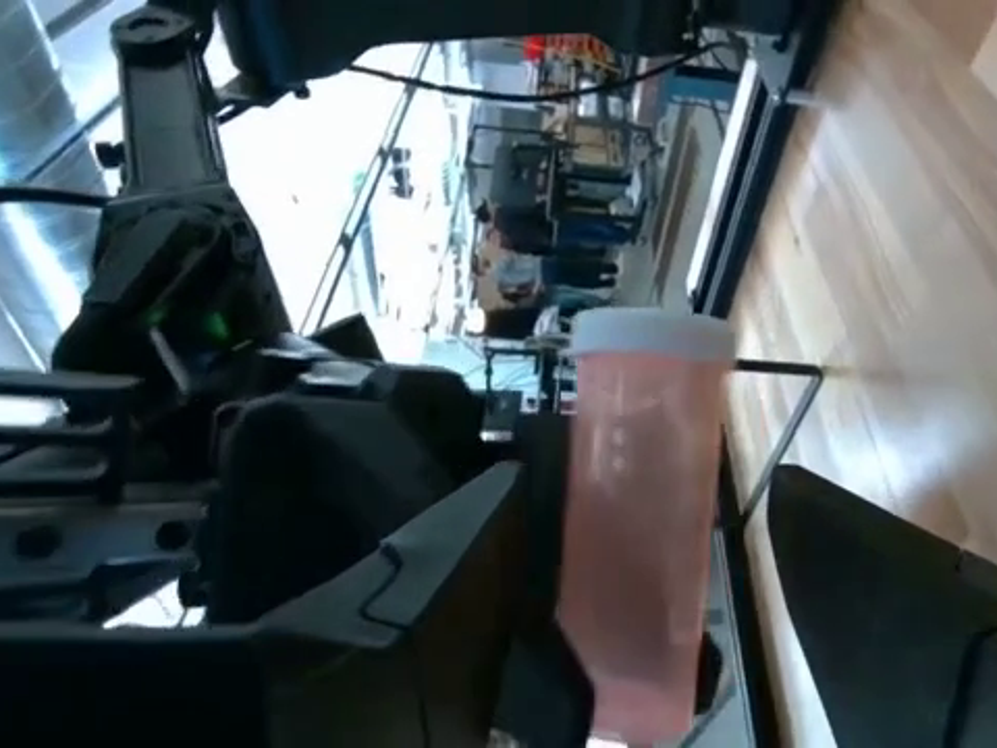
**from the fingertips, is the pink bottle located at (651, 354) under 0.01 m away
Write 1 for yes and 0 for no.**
0

